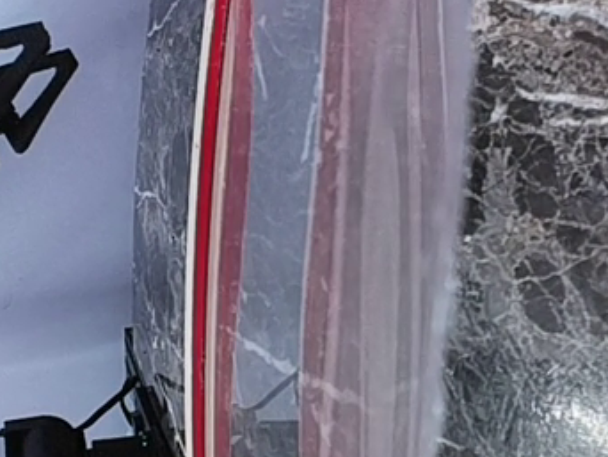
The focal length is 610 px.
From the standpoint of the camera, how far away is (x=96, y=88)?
2.082ft

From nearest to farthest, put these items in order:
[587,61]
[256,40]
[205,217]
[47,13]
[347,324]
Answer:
[587,61], [347,324], [256,40], [205,217], [47,13]

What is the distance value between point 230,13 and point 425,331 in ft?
0.712

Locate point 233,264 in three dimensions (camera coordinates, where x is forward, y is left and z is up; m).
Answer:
(0.325, 0.038, -0.019)

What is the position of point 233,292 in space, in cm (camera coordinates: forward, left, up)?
(32.8, 3.8, -3.4)

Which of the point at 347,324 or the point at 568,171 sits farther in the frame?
the point at 347,324

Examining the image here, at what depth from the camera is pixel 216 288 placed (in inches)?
13.79

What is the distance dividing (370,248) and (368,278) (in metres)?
0.010

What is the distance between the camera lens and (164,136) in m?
0.499

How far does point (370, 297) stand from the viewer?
0.201 metres

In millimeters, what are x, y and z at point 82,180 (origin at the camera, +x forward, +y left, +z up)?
(654, 249, 55)

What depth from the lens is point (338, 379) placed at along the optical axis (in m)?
0.222

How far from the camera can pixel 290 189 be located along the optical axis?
25.9 cm

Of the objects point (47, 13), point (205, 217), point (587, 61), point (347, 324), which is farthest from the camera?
point (47, 13)

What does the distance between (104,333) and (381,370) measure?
59.0 centimetres

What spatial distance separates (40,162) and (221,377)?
398 millimetres

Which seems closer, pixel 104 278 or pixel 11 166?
pixel 11 166

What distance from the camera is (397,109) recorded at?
18.5 centimetres

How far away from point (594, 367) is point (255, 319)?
203mm

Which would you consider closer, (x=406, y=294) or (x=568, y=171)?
(x=568, y=171)

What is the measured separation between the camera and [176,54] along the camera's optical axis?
467 millimetres

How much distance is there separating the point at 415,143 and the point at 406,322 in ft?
0.178

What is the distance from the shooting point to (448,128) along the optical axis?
0.162 m
